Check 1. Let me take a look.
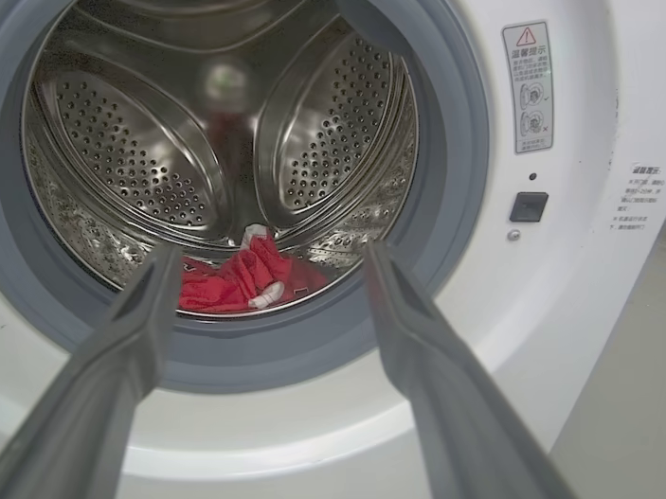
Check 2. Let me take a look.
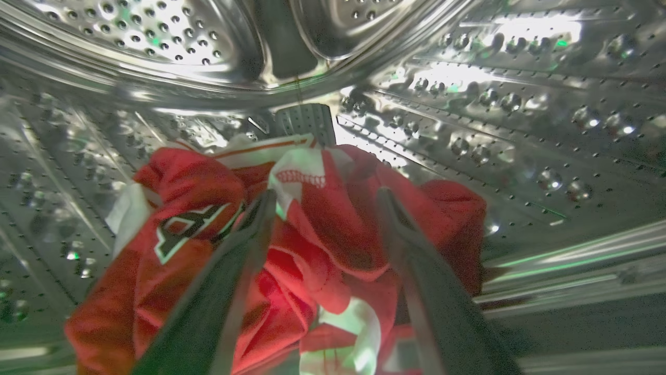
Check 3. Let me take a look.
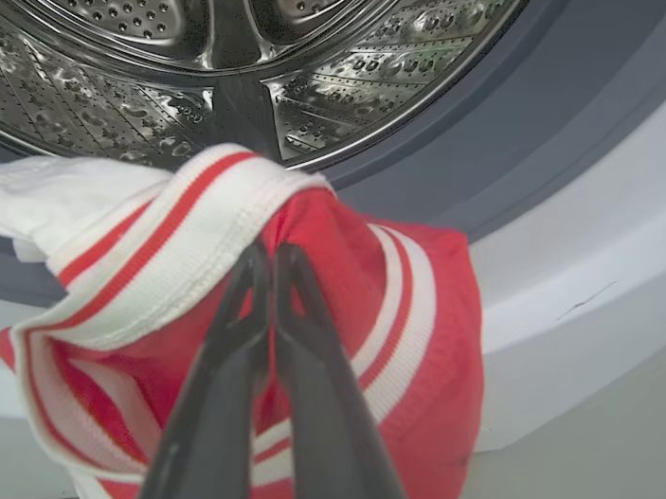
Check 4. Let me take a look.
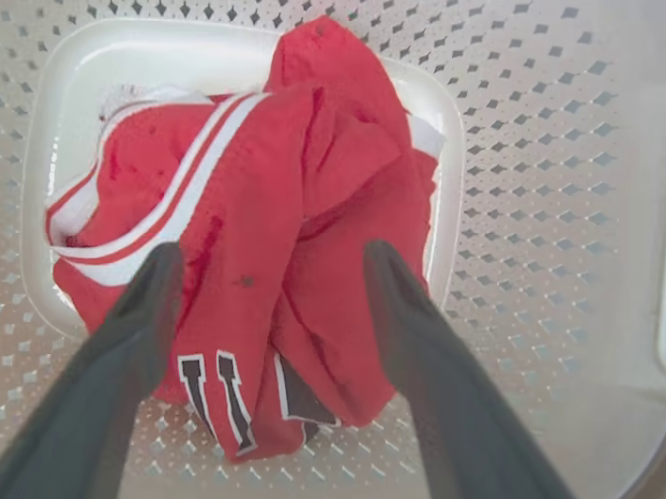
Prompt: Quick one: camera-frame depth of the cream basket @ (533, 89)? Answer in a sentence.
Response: I'd estimate 23.6 centimeters.

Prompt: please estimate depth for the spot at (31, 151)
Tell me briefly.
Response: Depth: 23.5 centimeters.

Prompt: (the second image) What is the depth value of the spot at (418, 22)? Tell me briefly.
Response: 27.5 centimeters or so.

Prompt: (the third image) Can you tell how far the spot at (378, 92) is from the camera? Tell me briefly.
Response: Estimated at 45.8 centimeters.

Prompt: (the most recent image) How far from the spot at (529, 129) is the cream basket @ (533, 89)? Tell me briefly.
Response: roughly 2.1 centimeters

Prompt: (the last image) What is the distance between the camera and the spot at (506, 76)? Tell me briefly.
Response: Roughly 24.2 centimeters.

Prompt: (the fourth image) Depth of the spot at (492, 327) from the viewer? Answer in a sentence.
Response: It's 26.1 centimeters away.

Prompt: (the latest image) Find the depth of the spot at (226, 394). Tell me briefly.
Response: 17.6 centimeters or so.

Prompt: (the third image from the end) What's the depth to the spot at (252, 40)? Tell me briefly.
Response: Estimated at 27.8 centimeters.

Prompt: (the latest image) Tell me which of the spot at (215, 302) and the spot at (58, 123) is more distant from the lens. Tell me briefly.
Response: The spot at (58, 123), by depth.

